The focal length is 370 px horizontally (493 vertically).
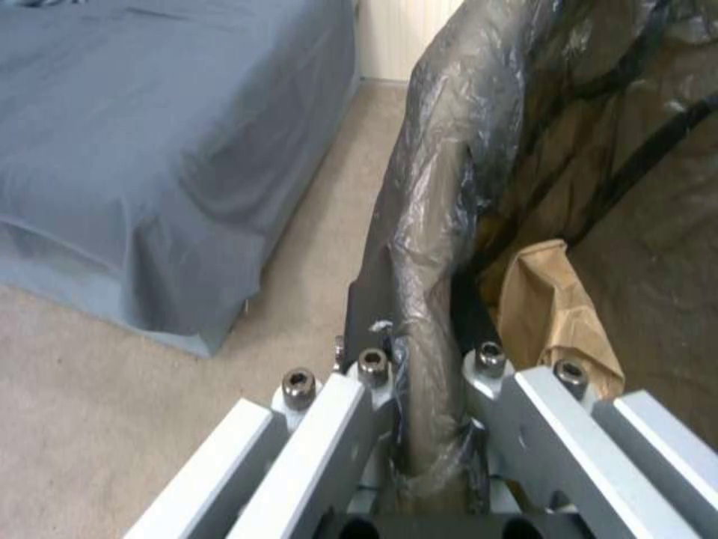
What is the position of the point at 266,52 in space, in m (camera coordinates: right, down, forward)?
(-0.149, -0.263, 0.579)

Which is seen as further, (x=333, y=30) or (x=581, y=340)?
(x=333, y=30)

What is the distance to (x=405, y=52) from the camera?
101.5 cm

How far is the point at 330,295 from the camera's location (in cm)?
69.0

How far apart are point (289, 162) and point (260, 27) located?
0.574 ft

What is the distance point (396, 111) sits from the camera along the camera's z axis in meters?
1.005

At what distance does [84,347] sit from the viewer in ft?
2.275

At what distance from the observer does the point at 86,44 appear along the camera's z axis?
0.686m

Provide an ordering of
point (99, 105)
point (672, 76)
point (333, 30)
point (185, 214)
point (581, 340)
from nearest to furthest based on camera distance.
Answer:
1. point (672, 76)
2. point (581, 340)
3. point (185, 214)
4. point (99, 105)
5. point (333, 30)

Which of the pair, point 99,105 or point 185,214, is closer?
point 185,214

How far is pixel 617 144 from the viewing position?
7.99 inches

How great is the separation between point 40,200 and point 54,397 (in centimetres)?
32.9

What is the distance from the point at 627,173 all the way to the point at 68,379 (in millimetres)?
837

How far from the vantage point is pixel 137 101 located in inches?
20.60

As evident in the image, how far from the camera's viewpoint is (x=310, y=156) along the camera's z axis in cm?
75.6

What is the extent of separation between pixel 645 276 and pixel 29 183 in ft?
2.109

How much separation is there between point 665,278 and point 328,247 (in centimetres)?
59.3

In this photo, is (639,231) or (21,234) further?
(21,234)

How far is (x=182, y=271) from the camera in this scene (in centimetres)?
46.7

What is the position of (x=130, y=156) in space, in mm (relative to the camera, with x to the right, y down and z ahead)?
(-280, -108, 443)

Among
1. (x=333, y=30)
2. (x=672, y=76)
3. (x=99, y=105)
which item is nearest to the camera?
(x=672, y=76)

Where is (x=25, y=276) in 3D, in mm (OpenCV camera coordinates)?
(-680, 3, 734)

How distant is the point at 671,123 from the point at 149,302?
0.514 meters
